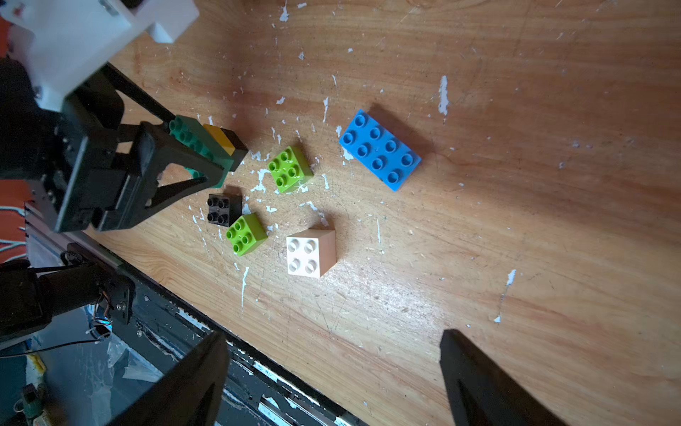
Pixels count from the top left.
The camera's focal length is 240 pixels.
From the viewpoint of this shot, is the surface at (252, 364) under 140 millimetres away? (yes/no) no
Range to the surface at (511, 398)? 62 millimetres
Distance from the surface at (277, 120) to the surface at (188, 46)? 160 millimetres
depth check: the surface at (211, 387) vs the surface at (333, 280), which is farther the surface at (333, 280)
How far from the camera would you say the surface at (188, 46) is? 293 millimetres
